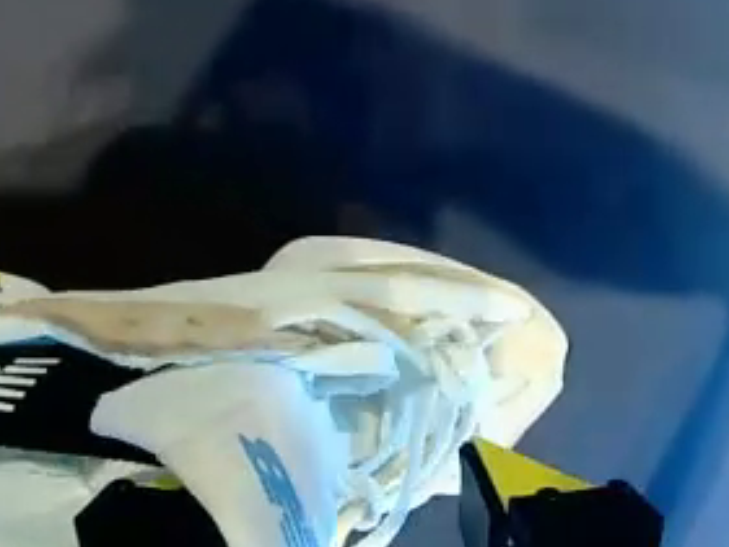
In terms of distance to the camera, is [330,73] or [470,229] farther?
[470,229]

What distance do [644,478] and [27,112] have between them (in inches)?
17.09

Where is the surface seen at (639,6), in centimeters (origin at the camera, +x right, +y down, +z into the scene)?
(18.4, -17.6, 29.9)

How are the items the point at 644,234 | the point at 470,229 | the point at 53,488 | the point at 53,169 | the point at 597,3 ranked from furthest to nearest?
the point at 644,234, the point at 597,3, the point at 470,229, the point at 53,169, the point at 53,488

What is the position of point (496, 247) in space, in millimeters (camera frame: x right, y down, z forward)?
(66, -13, 265)

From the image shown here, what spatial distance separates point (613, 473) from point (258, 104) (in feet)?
1.047

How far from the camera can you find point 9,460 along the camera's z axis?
0.153 meters

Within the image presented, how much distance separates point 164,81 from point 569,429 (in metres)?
0.284

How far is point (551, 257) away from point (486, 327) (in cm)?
11.5

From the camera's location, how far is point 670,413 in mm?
351

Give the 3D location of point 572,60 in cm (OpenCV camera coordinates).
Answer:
(11.7, -11.9, 27.6)

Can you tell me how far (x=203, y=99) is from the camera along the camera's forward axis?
20.1 centimetres

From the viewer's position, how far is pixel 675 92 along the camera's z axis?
32.0cm

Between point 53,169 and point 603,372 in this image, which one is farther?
point 603,372

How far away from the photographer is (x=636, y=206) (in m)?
0.309

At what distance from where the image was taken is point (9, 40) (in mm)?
164

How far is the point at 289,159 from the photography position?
0.218 m

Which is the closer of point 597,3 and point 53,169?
point 53,169

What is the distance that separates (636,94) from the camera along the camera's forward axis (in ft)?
0.990

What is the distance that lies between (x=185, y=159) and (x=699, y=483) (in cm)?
46.7

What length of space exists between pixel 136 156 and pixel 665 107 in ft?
1.057

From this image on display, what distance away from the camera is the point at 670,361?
0.343m

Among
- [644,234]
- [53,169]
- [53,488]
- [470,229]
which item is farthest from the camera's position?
[644,234]
